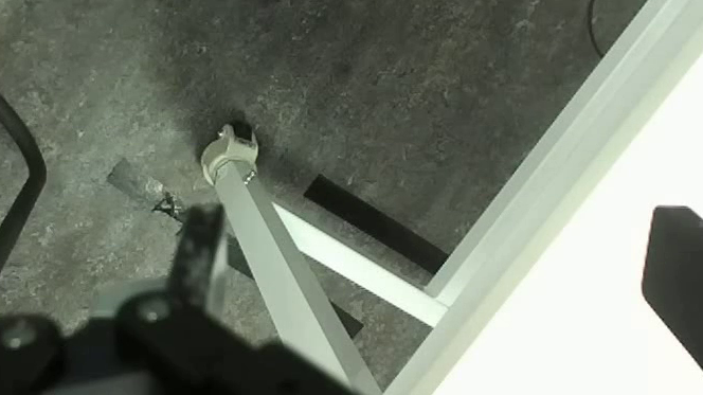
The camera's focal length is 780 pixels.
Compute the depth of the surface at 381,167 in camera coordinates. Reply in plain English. The surface at 381,167 has a depth from the camera of 56.0in.
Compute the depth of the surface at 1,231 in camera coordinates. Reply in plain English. The surface at 1,231 has a depth from the camera of 35.8in.
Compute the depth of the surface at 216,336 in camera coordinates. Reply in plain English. The surface at 216,336 has a depth from the camera of 4.3in.
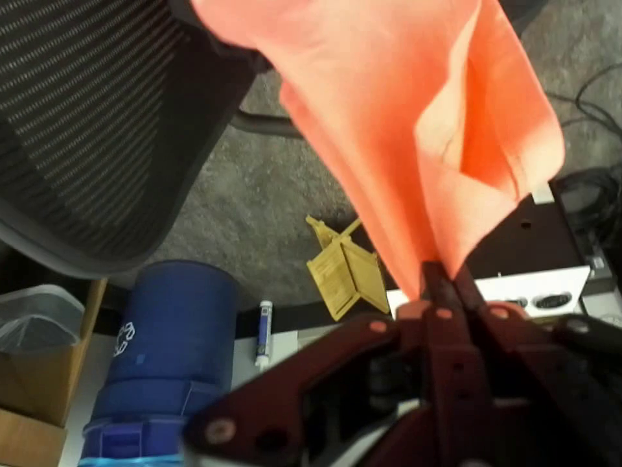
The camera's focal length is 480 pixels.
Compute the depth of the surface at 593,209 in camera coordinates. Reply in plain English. The surface at 593,209 has a depth from the camera of 70.1in.
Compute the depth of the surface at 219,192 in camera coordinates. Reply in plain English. The surface at 219,192 has a depth from the camera of 73.5in.
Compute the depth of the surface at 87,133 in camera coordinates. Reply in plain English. The surface at 87,133 has a depth from the camera of 15.3in.
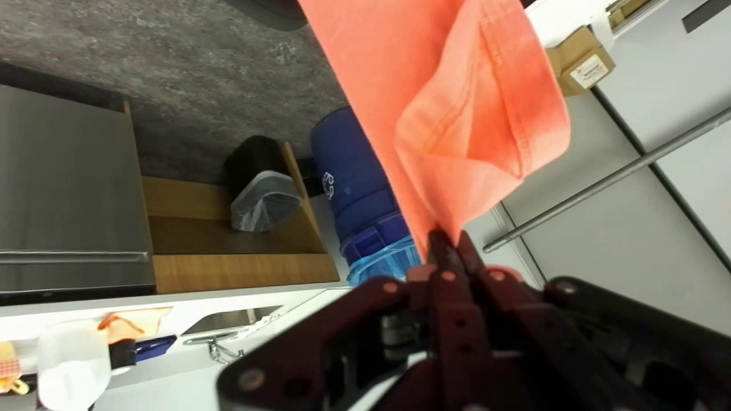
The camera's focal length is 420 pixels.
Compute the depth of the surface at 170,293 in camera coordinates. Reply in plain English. The surface at 170,293 has a depth from the camera of 54.5in.
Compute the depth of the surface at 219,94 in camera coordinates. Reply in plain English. The surface at 219,94 has a depth from the camera of 77.1in.
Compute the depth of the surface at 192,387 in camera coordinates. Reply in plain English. The surface at 192,387 has a depth from the camera of 79.3in.
